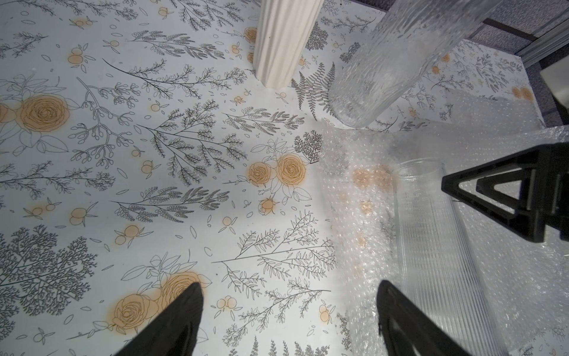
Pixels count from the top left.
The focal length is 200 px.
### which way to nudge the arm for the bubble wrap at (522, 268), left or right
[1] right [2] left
[1]

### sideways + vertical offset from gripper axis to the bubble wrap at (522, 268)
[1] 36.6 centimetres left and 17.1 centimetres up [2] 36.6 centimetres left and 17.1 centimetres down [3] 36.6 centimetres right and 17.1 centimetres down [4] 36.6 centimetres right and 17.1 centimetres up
[3]

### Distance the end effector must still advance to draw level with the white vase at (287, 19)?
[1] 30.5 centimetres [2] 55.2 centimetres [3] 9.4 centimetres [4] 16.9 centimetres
[4]

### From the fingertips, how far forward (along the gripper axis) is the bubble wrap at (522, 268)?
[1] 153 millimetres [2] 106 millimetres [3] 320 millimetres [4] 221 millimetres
[1]

